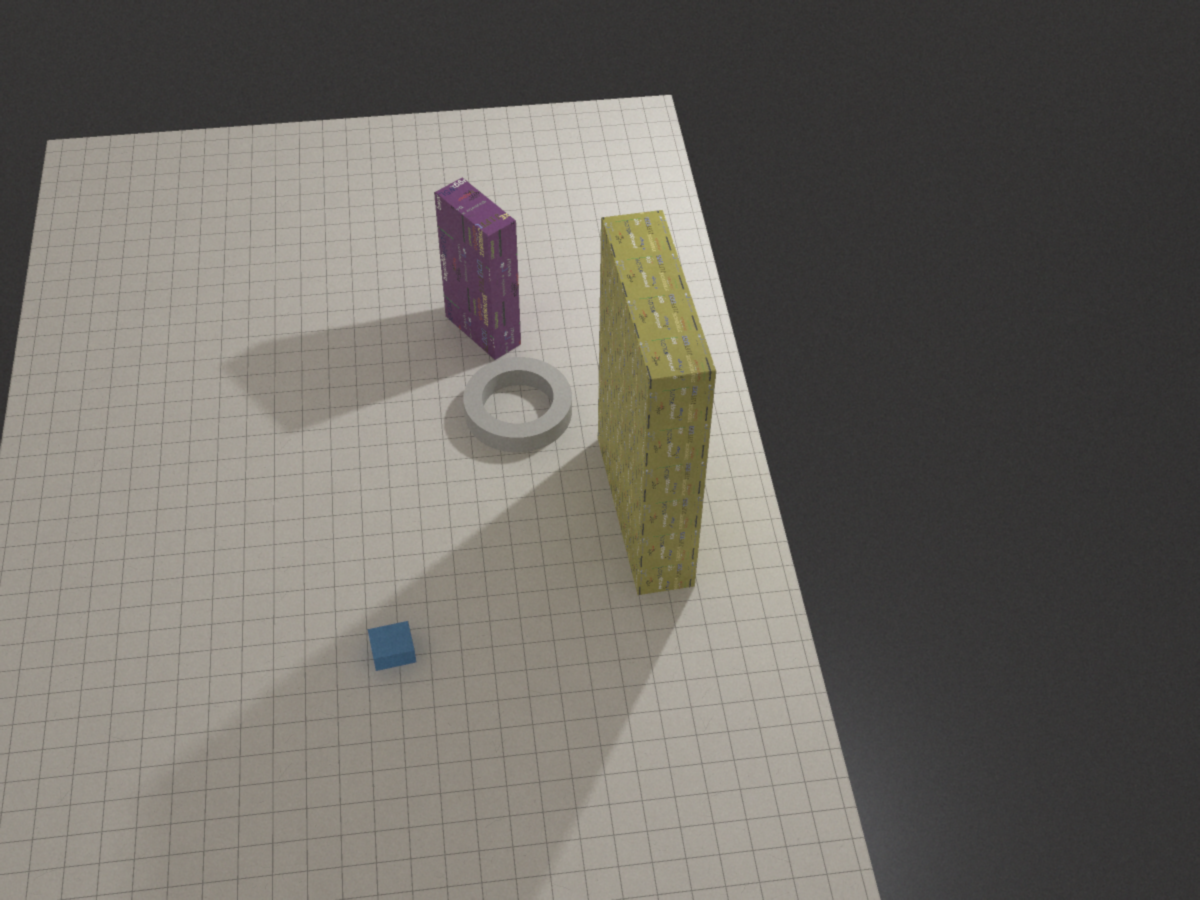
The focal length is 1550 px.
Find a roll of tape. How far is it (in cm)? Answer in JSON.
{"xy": [518, 432], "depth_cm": 160.5}
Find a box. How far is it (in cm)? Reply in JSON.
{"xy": [479, 267], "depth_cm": 161.4}
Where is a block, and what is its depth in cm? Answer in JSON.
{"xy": [392, 645], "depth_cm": 143.9}
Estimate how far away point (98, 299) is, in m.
1.757
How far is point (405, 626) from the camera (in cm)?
145.2
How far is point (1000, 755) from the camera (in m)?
2.108
